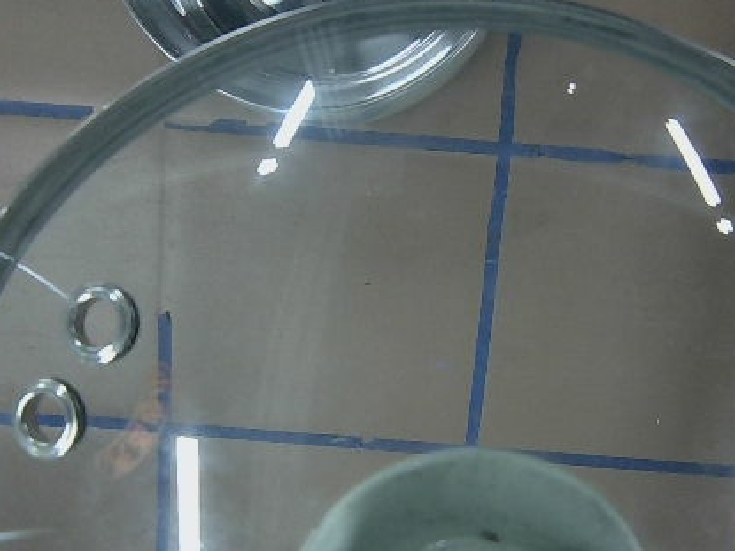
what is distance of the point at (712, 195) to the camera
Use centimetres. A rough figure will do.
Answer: 59 cm
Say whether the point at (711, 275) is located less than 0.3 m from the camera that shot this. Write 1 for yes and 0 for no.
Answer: 0
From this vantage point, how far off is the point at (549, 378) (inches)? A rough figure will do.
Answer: 25 in
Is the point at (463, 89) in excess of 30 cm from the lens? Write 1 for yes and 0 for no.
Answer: 1
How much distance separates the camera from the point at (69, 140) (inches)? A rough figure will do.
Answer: 7 in
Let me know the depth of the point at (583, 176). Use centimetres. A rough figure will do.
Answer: 60 cm
